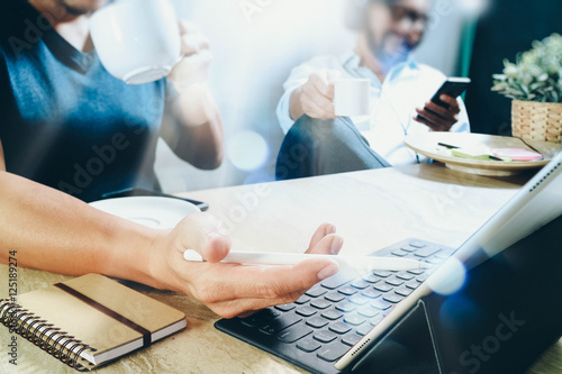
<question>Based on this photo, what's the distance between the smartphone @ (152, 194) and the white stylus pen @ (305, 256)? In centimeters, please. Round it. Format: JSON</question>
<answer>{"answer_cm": 35}</answer>
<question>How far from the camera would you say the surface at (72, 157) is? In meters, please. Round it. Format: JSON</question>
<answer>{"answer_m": 0.96}</answer>
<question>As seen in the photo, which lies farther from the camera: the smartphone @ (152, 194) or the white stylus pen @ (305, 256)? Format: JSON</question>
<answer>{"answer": "smartphone"}</answer>
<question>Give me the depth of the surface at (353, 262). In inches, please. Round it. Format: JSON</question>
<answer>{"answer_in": 18}</answer>
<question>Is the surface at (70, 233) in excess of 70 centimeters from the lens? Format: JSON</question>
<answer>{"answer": false}</answer>
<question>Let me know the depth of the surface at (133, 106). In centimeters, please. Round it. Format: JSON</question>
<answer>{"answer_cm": 102}</answer>
